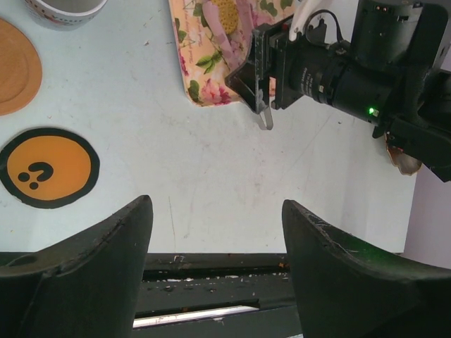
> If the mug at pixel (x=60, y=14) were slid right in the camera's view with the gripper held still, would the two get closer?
yes
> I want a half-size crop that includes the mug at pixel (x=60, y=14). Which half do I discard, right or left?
right
